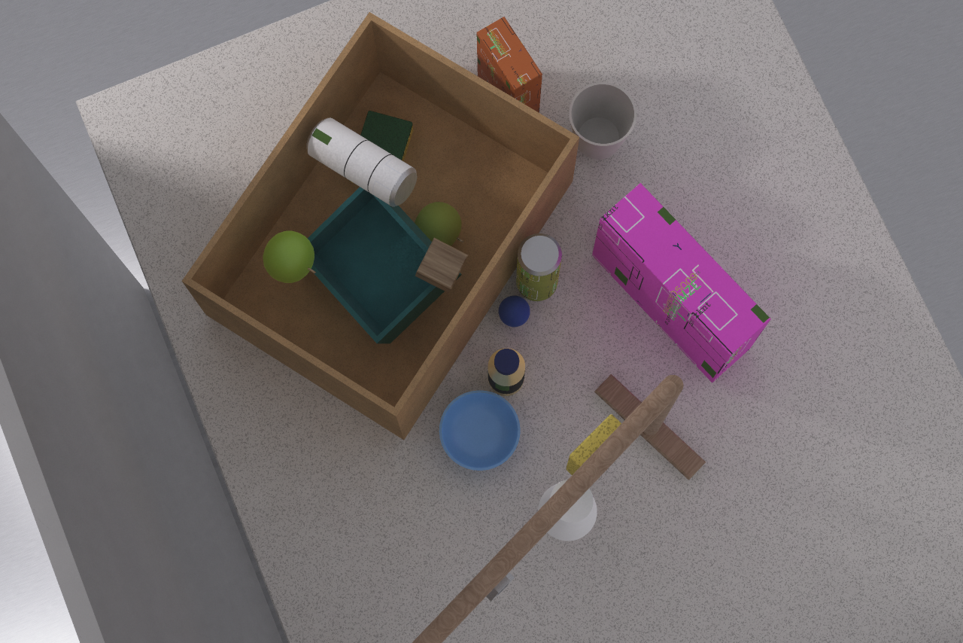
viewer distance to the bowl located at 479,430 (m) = 2.1
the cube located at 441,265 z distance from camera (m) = 2.0
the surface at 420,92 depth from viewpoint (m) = 2.2
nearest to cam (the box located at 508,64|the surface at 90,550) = surface at 90,550
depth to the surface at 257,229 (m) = 2.1
